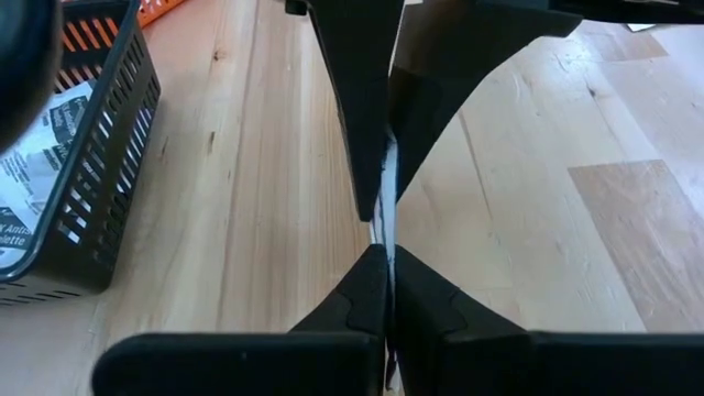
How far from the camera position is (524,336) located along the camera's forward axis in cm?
3.6

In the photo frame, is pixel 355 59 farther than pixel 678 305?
No

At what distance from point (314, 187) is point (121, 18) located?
0.454ft

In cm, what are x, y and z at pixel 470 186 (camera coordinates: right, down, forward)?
(5.6, -0.7, 17.3)

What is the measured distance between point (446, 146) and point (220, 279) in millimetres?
128

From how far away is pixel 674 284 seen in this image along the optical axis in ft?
0.465

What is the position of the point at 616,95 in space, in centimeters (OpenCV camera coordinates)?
(14.7, -6.0, 19.8)

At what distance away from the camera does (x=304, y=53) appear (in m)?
0.236

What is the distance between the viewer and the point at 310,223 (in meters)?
0.168

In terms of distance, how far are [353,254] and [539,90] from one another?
0.145 m

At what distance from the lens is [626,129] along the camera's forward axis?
0.606 feet

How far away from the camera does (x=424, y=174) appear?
0.179 meters

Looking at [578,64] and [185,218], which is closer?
[185,218]

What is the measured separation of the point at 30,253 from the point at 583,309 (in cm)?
19.4

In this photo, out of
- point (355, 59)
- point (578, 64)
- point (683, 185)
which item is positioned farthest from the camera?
point (578, 64)

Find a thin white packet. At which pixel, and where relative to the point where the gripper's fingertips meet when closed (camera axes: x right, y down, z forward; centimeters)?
(384, 191), offset (0.0, -2.2, 0.5)

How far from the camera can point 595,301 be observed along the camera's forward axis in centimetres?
14.0

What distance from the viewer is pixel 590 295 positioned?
0.142 metres
